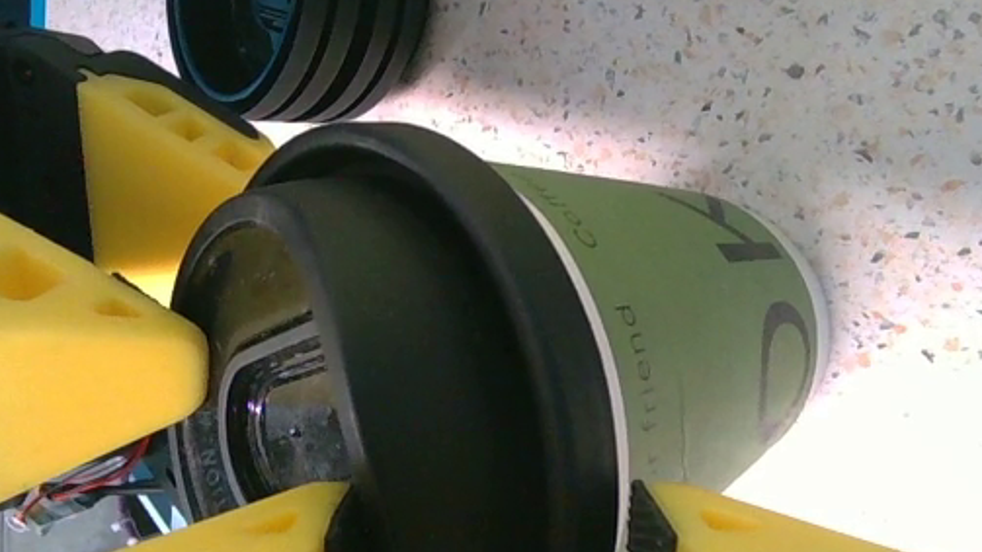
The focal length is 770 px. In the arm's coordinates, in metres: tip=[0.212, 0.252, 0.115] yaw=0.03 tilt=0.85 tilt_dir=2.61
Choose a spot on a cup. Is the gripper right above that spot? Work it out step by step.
Cup: pixel (680, 326)
Where the gripper would land: (498, 519)
Error right in the picture ≈ 0.004 m
Error up in the picture ≈ 0.020 m
Picture right, in the arm's axes = (cos(yaw), sin(yaw)) = (cos(0.03), sin(0.03)) = (1.000, 0.030)
Picture up, in the arm's axes = (-sin(yaw), cos(yaw)) = (-0.030, 1.000)
Move = error right * picture right + error up * picture up = 0.004 * (1.000, 0.030) + 0.020 * (-0.030, 1.000) = (0.003, 0.020) m
New position = tip + move = (0.212, 0.252) + (0.003, 0.020) = (0.215, 0.272) m
Length of the move = sqrt(0.003^2 + 0.020^2) = 0.02022 m
Lined up (within 0.02 m)? 0.02022 >= 0.02, so no
